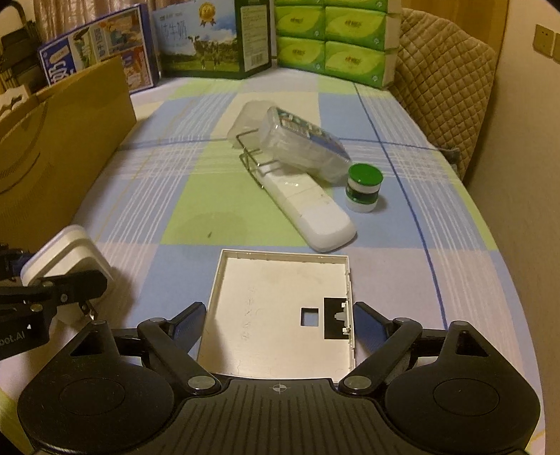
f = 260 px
(1) How far from the camera would you say the spot at (162, 157) is, in inches? Round it. Just the number.
Solution: 12
(2) The spot at (247, 239) is how far from the camera, in inches? Round it. Just the number.
Solution: 8
(3) What is the direct line distance between the spot at (64, 214) and the spot at (471, 388), in inches? Round it. Just the number.
Solution: 13
(4) What's the distance from my viewpoint to the spot at (64, 214), in inches? Round it. Just the number.
Solution: 9
(5) checking depth order, the spot at (216, 121) or the spot at (98, 256) nearer the camera?
Solution: spot at (98, 256)
(6) What distance is the spot at (161, 139) from the camera at, in inches? Round it. Just the number.
Solution: 13
(7) What distance separates the spot at (98, 256) from the spot at (247, 239), in inches? Round it. Just the number.
Solution: 5
